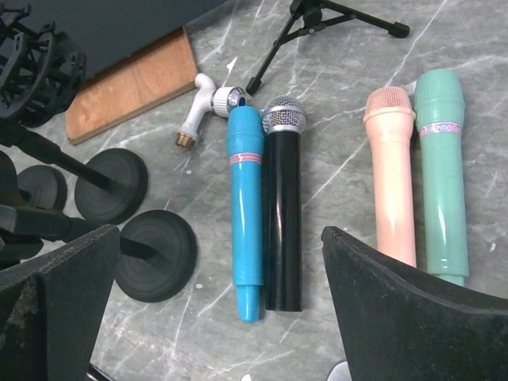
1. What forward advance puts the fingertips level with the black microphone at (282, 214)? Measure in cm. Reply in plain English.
Depth-wise, along the approach, the black microphone at (282, 214) lies in front of the fingers by 12.4 cm.
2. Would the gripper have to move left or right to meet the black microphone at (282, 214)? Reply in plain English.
To center on the black microphone at (282, 214), the arm must translate right.
